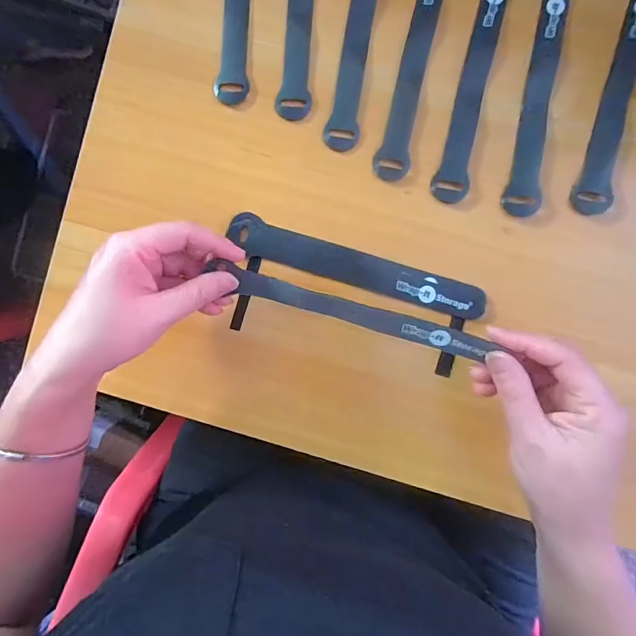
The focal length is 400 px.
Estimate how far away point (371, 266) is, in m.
0.302
